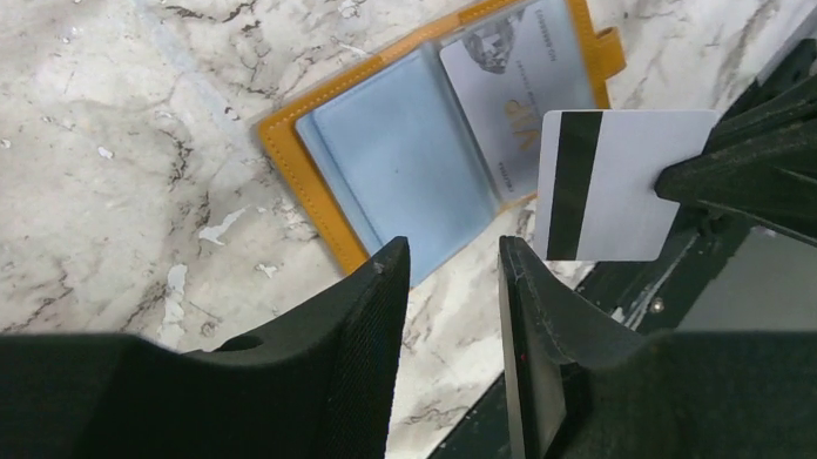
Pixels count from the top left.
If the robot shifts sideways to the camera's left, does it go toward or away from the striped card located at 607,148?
away from

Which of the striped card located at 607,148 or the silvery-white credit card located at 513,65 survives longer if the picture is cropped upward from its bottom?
the silvery-white credit card

